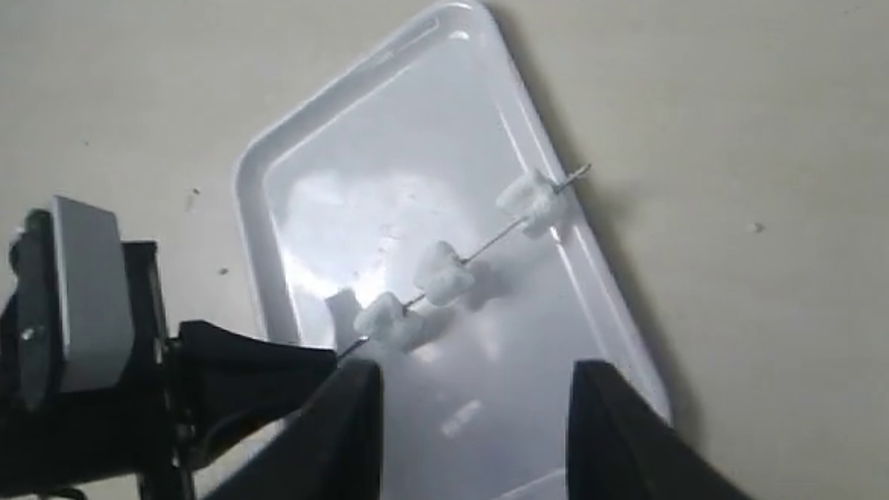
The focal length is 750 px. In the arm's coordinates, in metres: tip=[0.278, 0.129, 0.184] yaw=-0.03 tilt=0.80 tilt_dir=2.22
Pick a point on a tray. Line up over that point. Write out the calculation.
Tray: pixel (397, 161)
Going straight down, the gripper lands at: (755, 408)
Gap right in the image ≈ -0.179 m
Gap up in the image ≈ 0.125 m
Image right, in the arm's axes = (cos(yaw), sin(yaw)) = (cos(-0.03), sin(-0.03)) = (1.000, -0.030)
Image up, in the arm's axes = (-sin(yaw), cos(yaw)) = (0.030, 1.000)
Move = gap right × image right + gap up × image up = -0.179 × (1.000, -0.030) + 0.125 × (0.030, 1.000) = (-0.175, 0.130) m
Goal = tip + move = (0.278, 0.129) + (-0.175, 0.130) = (0.103, 0.259) m
Length of the move = √((-0.175)² + 0.130²) = 0.218 m
Lined up to begin with (within 0.02 m)? 0.218 ≥ 0.02, so no
